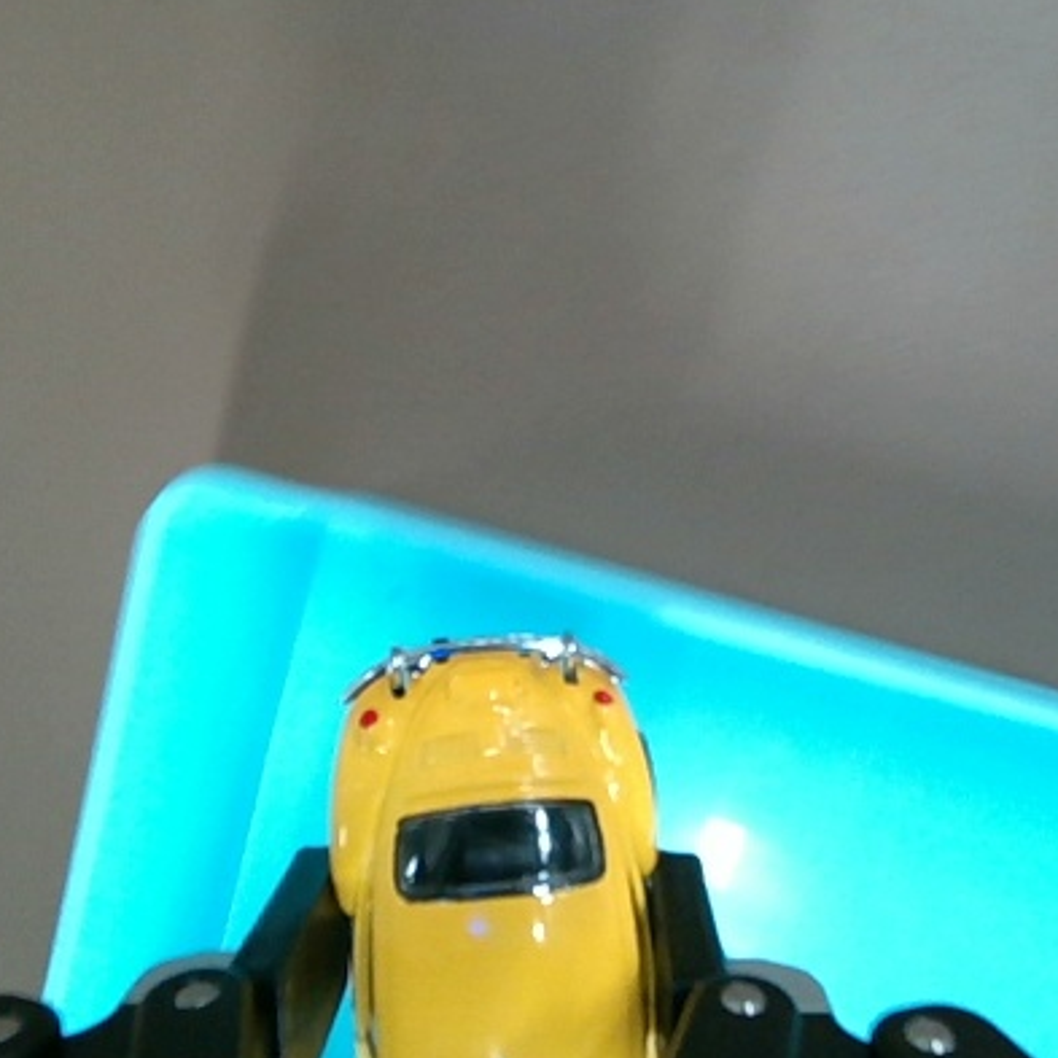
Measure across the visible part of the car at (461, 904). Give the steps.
Actual span ≈ 4.0 cm
Endpoints: (343, 904), (644, 904)
Span in pixels = 644 - 343 = 301 px
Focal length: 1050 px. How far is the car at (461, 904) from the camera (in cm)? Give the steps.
Depth = focal length * actual span / span in pixels = 1050 * 4.0 / 301 = 14.0 cm
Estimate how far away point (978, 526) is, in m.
0.301
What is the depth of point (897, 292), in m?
0.296
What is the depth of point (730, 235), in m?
0.297
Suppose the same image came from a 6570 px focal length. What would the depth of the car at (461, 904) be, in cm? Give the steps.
Depth = focal length * actual span / span in pixels = 6570 * 4.0 / 301 = 87.3 cm
